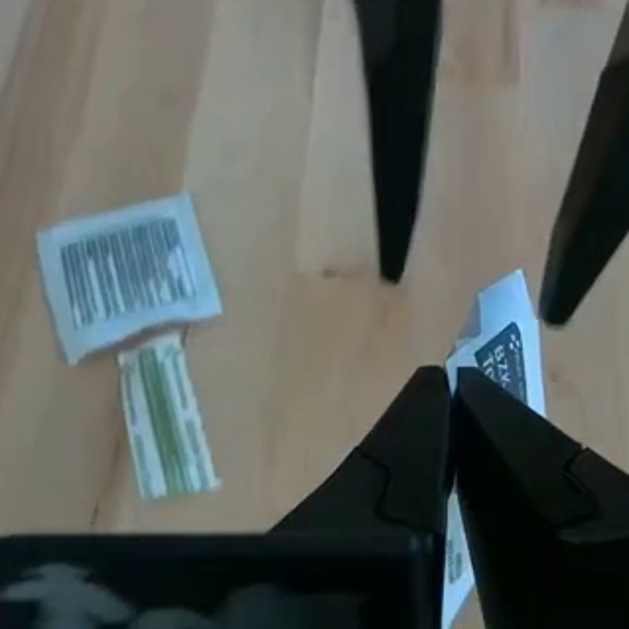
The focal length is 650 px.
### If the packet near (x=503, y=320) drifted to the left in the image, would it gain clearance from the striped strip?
no

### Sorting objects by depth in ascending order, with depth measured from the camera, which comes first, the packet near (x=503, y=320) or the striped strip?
the packet

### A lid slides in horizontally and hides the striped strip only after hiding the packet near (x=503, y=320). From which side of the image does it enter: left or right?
right

